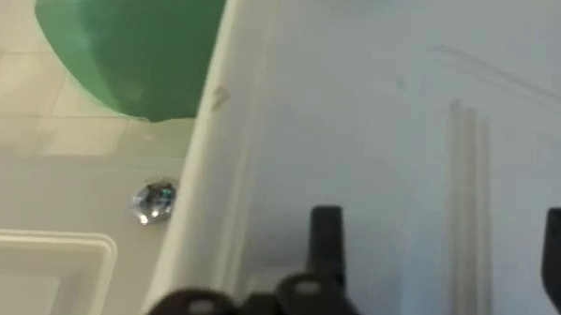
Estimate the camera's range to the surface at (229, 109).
175 millimeters
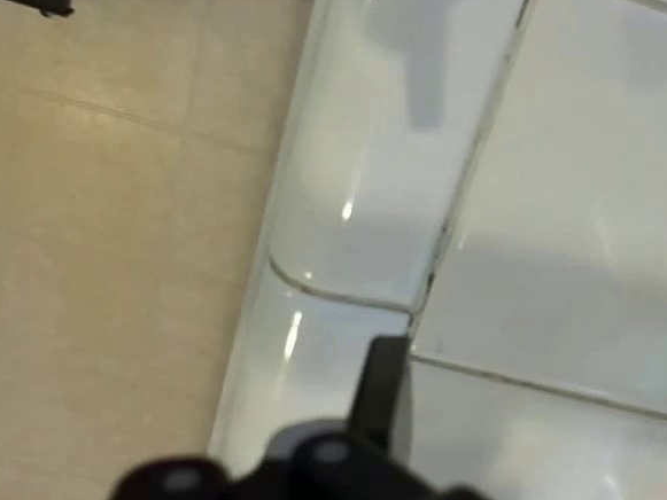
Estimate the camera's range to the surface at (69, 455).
1615 millimeters
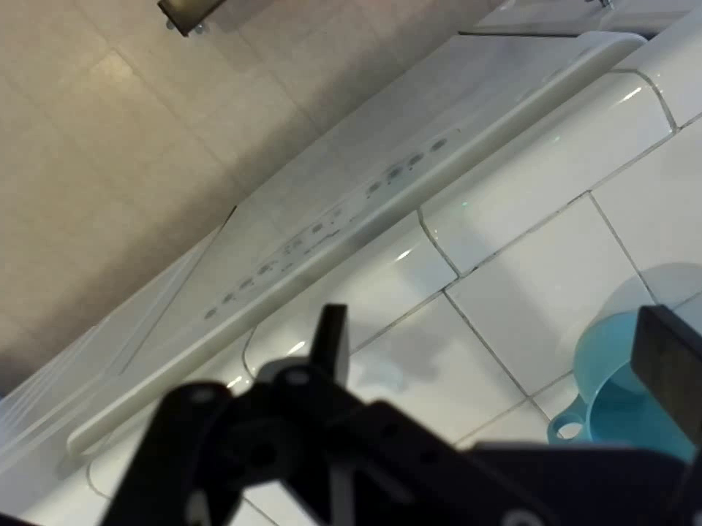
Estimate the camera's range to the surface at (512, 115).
382 millimeters
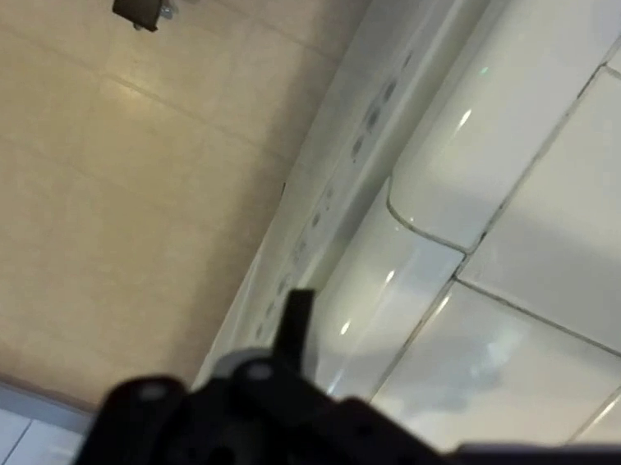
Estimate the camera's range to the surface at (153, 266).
1508 millimeters
